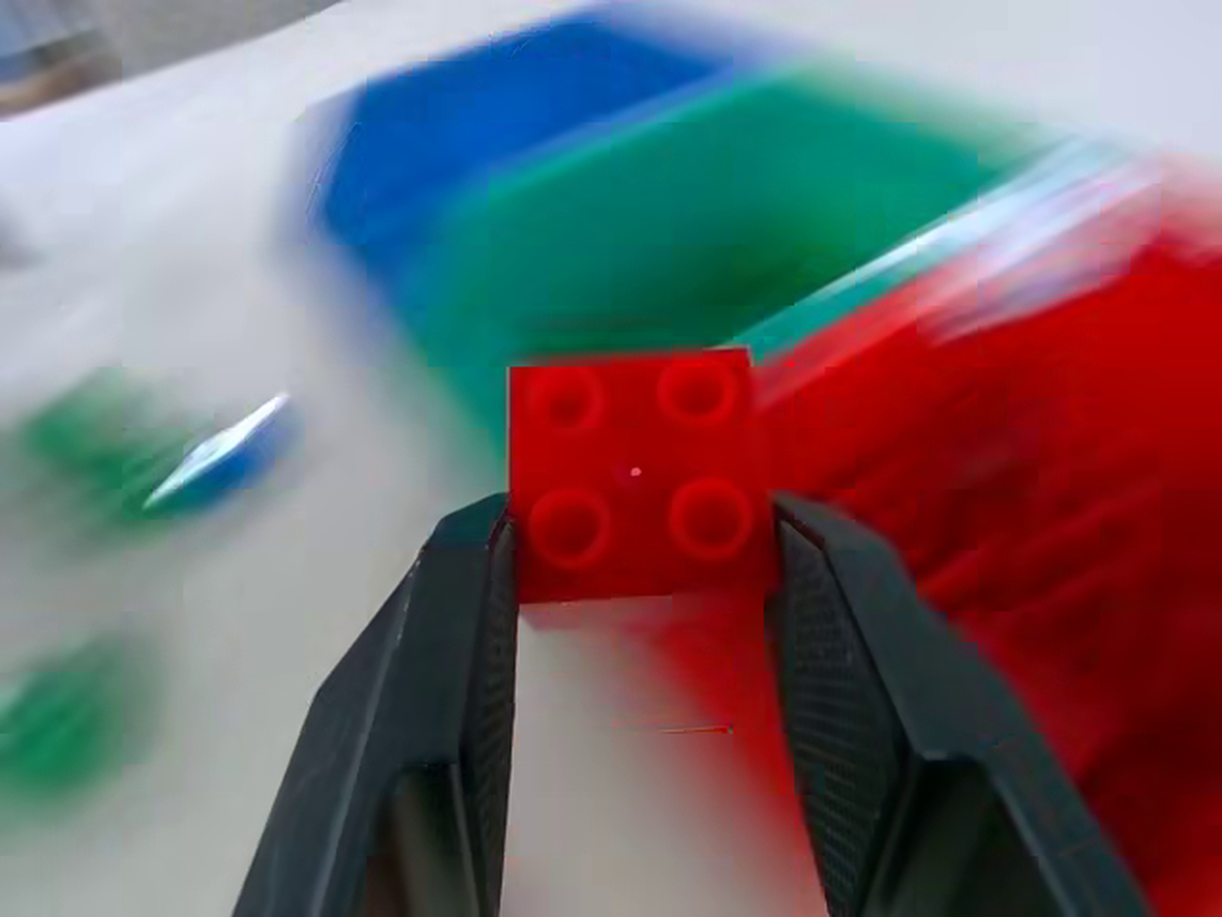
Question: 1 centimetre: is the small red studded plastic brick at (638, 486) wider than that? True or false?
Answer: true

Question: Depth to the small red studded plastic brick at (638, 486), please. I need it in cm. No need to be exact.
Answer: 9 centimetres

